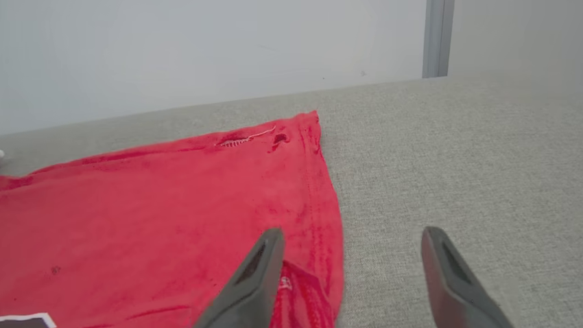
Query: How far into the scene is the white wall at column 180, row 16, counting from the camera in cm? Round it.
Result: Maybe 52 cm.
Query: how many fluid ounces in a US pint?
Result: There are 16 US fluid ounces in a US pint.
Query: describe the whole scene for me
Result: A piece of red fabric is spread over a speckled grey surface, with one corner near the gripper bunched up. Two dark gripper fingers come in from the bottom of the frame. A pale wall stands behind the surface.
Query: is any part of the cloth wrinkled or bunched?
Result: Yes, near the gripper.
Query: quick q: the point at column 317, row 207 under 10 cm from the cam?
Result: No
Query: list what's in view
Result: Red fabric, a speckled grey surface, two gripper fingers, a pale wall with a grey vertical strip, and small white items at the left edge.
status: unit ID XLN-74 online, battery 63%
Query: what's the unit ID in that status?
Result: The unit ID is XLN-74.
